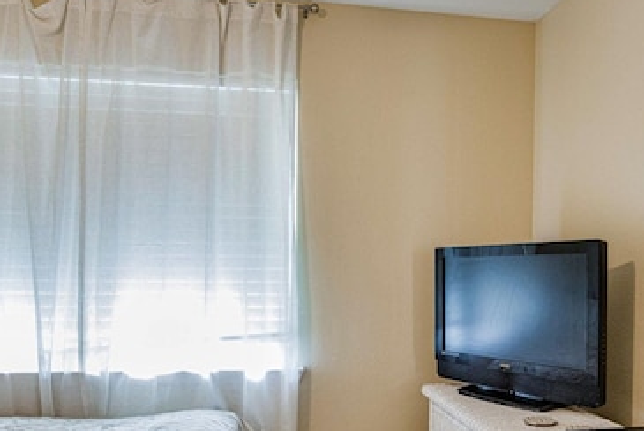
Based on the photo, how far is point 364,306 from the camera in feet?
9.11

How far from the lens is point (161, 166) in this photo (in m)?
2.67

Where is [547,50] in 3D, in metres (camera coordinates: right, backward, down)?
(1.10, -2.83, -0.79)

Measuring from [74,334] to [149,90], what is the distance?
112cm

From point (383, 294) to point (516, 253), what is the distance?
2.50 feet

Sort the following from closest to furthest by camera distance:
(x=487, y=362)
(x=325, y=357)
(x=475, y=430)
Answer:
1. (x=475, y=430)
2. (x=487, y=362)
3. (x=325, y=357)

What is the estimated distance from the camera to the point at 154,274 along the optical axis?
2.62 metres

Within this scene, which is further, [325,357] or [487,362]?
[325,357]

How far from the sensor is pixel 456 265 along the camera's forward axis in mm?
2567

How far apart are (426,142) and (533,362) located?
4.03 feet

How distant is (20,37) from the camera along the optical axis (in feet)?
8.74

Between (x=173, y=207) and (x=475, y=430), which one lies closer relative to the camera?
(x=475, y=430)

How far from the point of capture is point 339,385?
2739mm

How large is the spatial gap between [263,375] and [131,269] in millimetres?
757

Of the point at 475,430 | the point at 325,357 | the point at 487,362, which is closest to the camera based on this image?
the point at 475,430

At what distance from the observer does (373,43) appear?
9.46 ft

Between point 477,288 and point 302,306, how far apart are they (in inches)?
32.3

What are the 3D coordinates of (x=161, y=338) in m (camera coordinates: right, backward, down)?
(-0.72, -2.60, 0.56)

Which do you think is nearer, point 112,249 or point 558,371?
point 558,371

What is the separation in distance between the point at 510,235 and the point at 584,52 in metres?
0.90

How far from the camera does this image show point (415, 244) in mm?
2826

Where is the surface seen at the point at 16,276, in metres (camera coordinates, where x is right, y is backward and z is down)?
(-1.31, -2.57, 0.27)

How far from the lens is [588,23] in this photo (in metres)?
2.46
